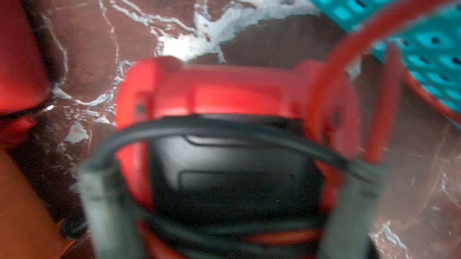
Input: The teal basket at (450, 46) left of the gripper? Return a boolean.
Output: false
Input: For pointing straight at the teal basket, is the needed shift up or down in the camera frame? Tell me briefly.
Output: Up in the wrist-cam view.
